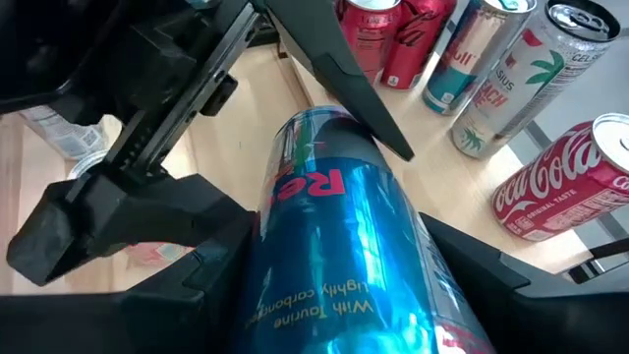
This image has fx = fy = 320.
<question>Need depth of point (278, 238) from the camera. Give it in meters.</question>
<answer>0.072 meters</answer>
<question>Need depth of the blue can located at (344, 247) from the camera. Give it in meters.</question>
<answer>0.063 meters</answer>
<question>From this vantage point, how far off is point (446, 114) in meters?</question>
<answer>0.374 meters</answer>
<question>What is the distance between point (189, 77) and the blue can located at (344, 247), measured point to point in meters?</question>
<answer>0.092 meters</answer>
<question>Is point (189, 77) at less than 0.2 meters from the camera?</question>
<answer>yes</answer>
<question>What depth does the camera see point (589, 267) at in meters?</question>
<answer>0.316 meters</answer>
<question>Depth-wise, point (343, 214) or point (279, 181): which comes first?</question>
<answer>point (343, 214)</answer>
